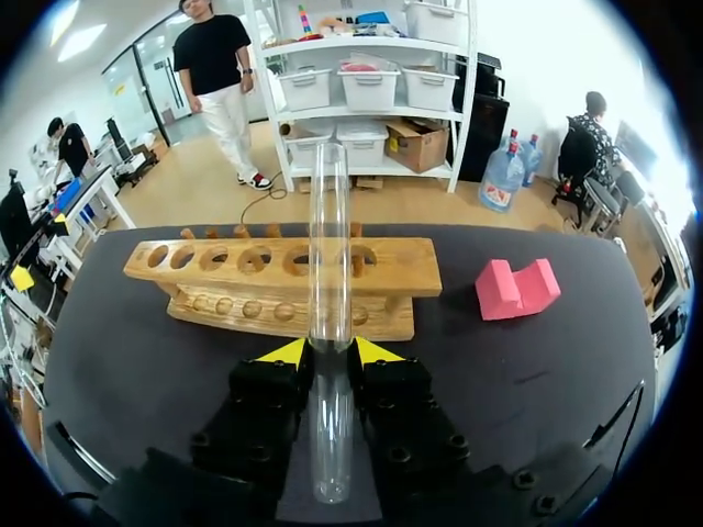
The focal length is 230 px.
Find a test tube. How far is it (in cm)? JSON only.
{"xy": [331, 253], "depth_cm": 12.4}
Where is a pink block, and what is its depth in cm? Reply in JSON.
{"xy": [509, 295], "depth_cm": 14.9}
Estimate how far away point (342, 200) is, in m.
0.131
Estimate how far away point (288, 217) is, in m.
1.439
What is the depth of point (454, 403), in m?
0.137
